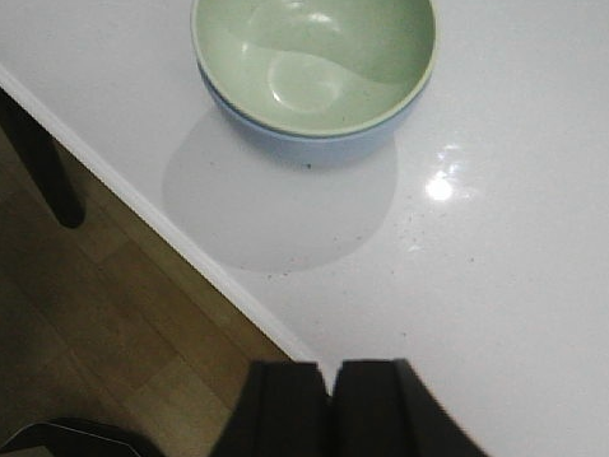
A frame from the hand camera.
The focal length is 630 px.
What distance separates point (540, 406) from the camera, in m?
0.319 meters
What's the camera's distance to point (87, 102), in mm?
413 millimeters
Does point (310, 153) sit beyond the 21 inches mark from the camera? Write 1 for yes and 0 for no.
0
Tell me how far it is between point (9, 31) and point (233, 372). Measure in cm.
78.0 centimeters
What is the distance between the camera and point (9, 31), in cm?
44.1 centimeters
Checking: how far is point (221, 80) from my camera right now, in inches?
14.2 inches
